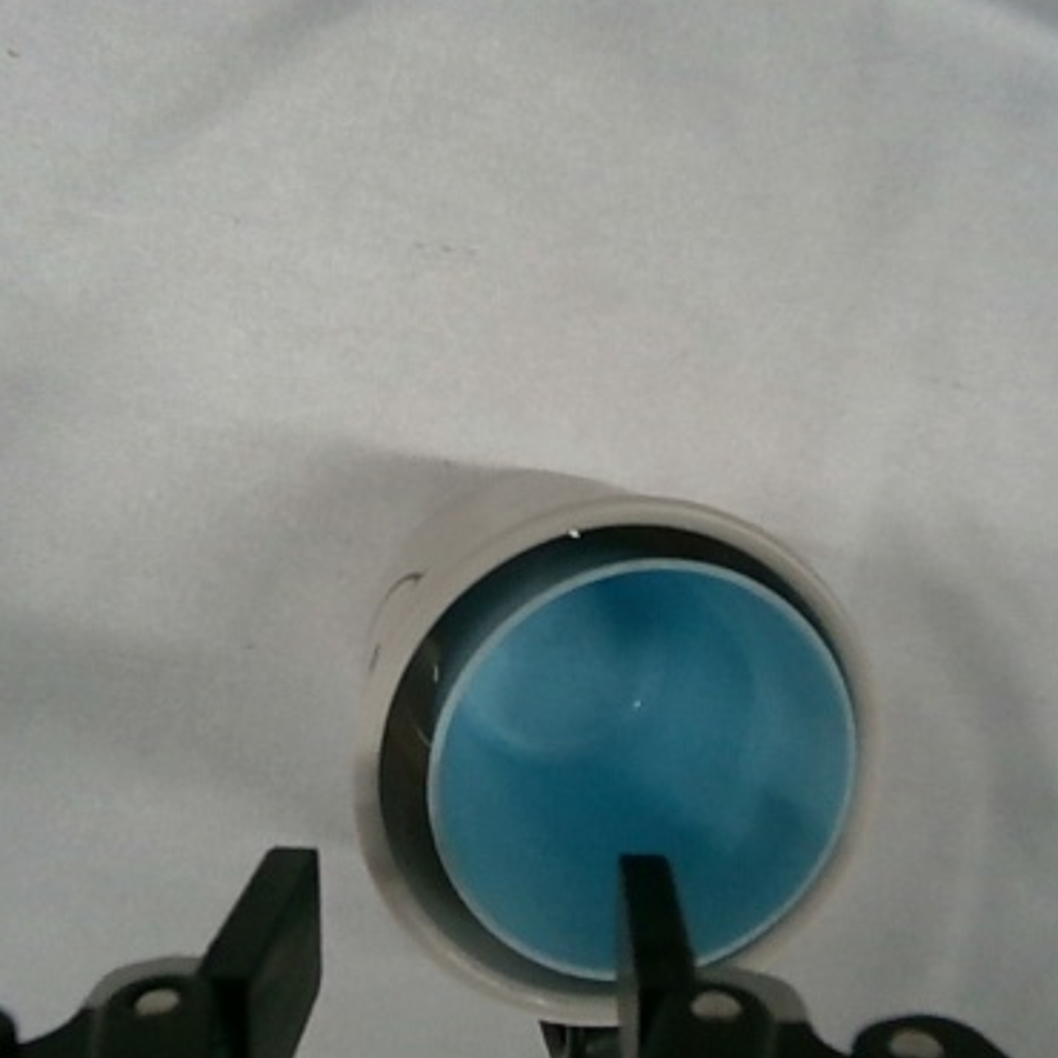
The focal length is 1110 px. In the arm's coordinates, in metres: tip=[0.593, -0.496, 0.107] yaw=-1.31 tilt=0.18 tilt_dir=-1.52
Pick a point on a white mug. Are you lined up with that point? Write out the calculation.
White mug: pixel (393, 787)
Going straight down, the gripper lands at: (452, 886)
Offset right in the image ≈ -0.009 m
Offset up in the image ≈ 0.016 m
Image right, in the arm's axes = (cos(yaw), sin(yaw)) = (cos(-1.31), sin(-1.31)) = (0.258, -0.966)
Image up, in the arm's axes = (-sin(yaw), cos(yaw)) = (0.966, 0.258)
Move = offset right × image right + offset up × image up = -0.009 × (0.258, -0.966) + 0.016 × (0.966, 0.258) = (0.013, 0.013) m
New position = tip + move = (0.593, -0.496) + (0.013, 0.013) = (0.606, -0.483) m
Length of the move = √(0.013² + 0.013²) = 0.018 m
Lined up (within 0.02 m)? 0.018 < 0.02, so yes
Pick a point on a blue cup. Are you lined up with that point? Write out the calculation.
Blue cup: pixel (641, 756)
Going straight down, the gripper lands at: (452, 886)
Offset right in the image ≈ 0.047 m
Offset up in the image ≈ 0.001 m
Image right, in the arm's axes = (cos(yaw), sin(yaw)) = (cos(-1.31), sin(-1.31)) = (0.258, -0.966)
Image up, in the arm's axes = (-sin(yaw), cos(yaw)) = (0.966, 0.258)
Move = offset right × image right + offset up × image up = 0.047 × (0.258, -0.966) + 0.001 × (0.966, 0.258) = (0.013, -0.045) m
New position = tip + move = (0.593, -0.496) + (0.013, -0.045) = (0.606, -0.541) m
Length of the move = √(0.013² + (-0.045)²) = 0.047 m
Lined up (within 0.02 m)? 0.047 ≥ 0.02, so no
